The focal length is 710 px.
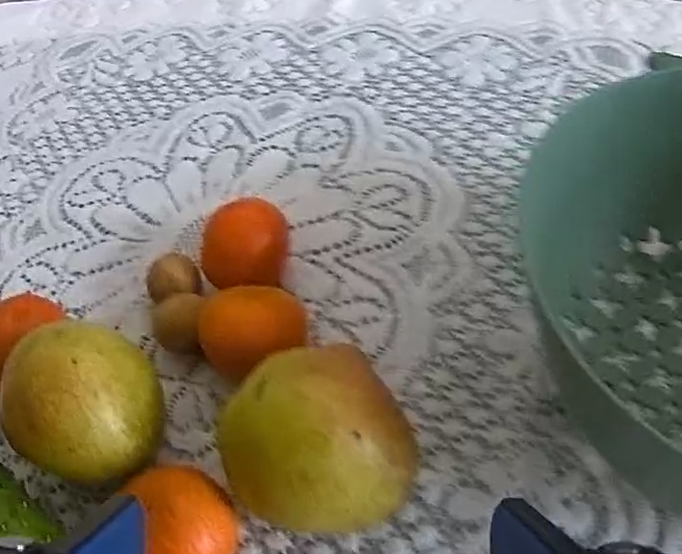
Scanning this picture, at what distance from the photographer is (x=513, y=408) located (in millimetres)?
276

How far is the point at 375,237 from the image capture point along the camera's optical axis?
0.34 metres

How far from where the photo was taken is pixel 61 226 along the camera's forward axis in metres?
0.39

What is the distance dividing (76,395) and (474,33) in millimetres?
345

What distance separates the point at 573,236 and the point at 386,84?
18.4 centimetres

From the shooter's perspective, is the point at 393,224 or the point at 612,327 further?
the point at 393,224

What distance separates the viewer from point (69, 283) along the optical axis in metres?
0.36

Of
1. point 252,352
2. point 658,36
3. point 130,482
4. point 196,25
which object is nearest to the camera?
point 130,482

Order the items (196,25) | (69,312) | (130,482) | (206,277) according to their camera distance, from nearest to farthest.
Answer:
(130,482) < (206,277) < (69,312) < (196,25)

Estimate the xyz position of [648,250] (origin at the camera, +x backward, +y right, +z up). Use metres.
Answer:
(-0.311, 0.141, 0.014)

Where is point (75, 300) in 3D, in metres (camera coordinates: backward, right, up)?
(-0.349, -0.134, -0.010)

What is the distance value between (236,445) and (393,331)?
3.95 inches

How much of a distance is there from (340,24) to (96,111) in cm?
17.6

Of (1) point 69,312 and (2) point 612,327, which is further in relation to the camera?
(1) point 69,312

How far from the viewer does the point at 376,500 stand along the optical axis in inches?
8.86

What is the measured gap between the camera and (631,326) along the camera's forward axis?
291 millimetres

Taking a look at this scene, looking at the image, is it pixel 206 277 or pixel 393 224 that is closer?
pixel 206 277

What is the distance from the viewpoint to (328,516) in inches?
8.82

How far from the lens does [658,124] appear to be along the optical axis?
11.08 inches

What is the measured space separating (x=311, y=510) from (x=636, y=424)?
10.5 cm

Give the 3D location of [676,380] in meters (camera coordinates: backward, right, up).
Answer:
(-0.272, 0.138, -0.040)

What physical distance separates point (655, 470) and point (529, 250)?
0.08 m

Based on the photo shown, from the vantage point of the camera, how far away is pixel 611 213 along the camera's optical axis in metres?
0.30
